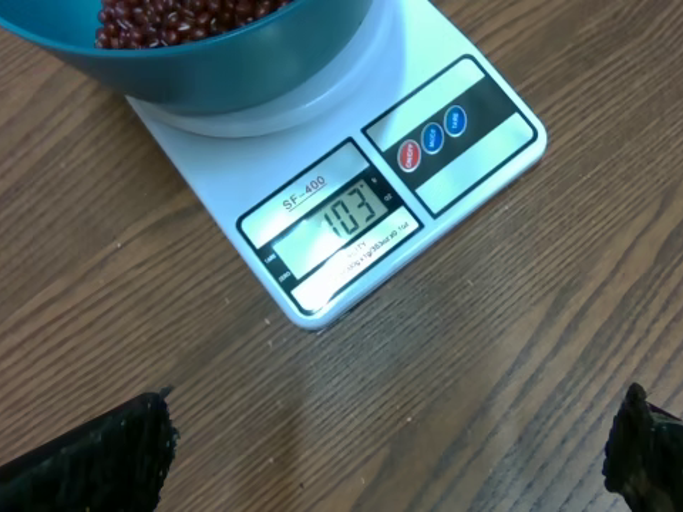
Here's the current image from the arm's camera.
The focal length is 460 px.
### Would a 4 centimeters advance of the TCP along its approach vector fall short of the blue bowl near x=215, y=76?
Yes

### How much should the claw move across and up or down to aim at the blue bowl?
Left by 6.3 centimeters, up by 5.9 centimeters

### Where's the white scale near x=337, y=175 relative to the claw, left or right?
Left

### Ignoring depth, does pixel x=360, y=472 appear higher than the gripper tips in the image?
No

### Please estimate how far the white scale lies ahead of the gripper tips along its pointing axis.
13.9 centimeters

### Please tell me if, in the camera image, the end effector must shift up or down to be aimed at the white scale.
Up

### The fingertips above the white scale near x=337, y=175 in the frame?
No

